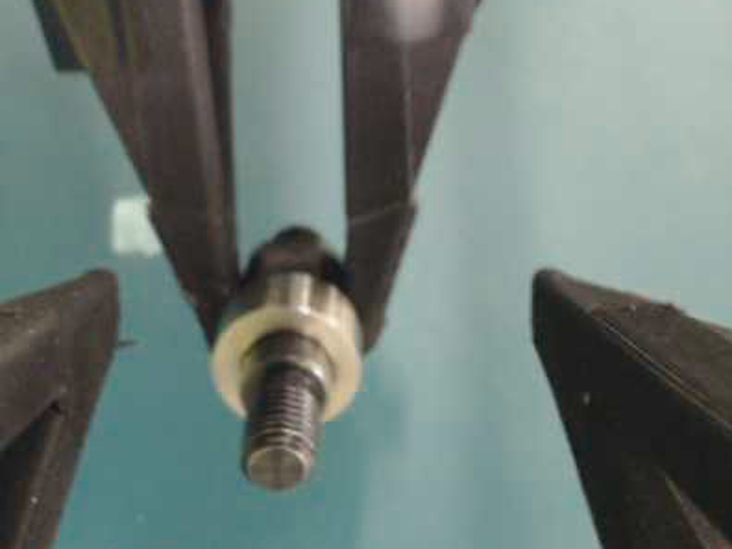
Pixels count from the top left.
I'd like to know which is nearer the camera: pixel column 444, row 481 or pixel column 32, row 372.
pixel column 32, row 372
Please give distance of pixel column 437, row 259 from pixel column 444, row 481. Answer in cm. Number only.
5
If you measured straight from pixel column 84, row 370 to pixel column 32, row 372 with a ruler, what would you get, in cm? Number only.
2
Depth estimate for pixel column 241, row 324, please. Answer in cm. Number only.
15
